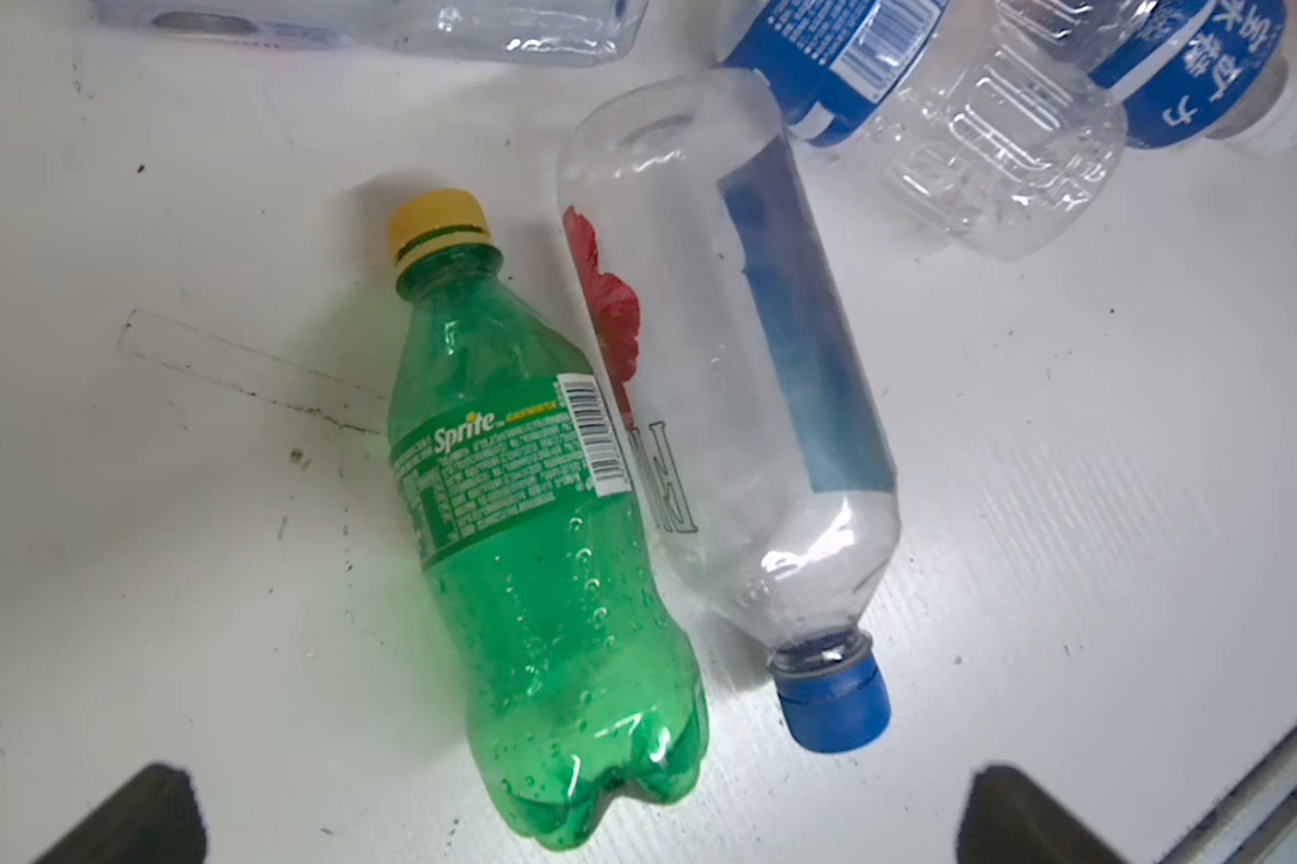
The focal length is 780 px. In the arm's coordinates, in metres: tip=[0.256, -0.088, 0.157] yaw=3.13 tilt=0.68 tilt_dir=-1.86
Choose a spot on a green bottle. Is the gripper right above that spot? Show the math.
Green bottle: at (590, 720)
Going straight down, the gripper lands at: (488, 676)
Offset right in the image ≈ 0.022 m
Offset up in the image ≈ -0.009 m
Image right, in the arm's axes = (cos(yaw), sin(yaw)) = (cos(3.13), sin(3.13)) = (-1.000, 0.012)
Image up, in the arm's axes = (-sin(yaw), cos(yaw)) = (-0.012, -1.000)
Move = offset right × image right + offset up × image up = 0.022 × (-1.000, 0.012) + (-0.009) × (-0.012, -1.000) = (-0.022, 0.009) m
New position = tip + move = (0.256, -0.088) + (-0.022, 0.009) = (0.234, -0.079) m
Length of the move = √((-0.022)² + 0.009²) = 0.024 m
Lined up (within 0.02 m)? 0.024 ≥ 0.02, so no
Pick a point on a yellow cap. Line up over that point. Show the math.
Yellow cap: at (441, 218)
Going straight down, the gripper lands at: (488, 676)
Offset right in the image ≈ -0.012 m
Offset up in the image ≈ 0.113 m
Image right, in the arm's axes = (cos(yaw), sin(yaw)) = (cos(3.13), sin(3.13)) = (-1.000, 0.012)
Image up, in the arm's axes = (-sin(yaw), cos(yaw)) = (-0.012, -1.000)
Move = offset right × image right + offset up × image up = -0.012 × (-1.000, 0.012) + 0.113 × (-0.012, -1.000) = (0.011, -0.113) m
New position = tip + move = (0.256, -0.088) + (0.011, -0.113) = (0.267, -0.201) m
Length of the move = √(0.011² + (-0.113)²) = 0.114 m
Lined up before the move (within 0.02 m)? 0.114 ≥ 0.02, so no
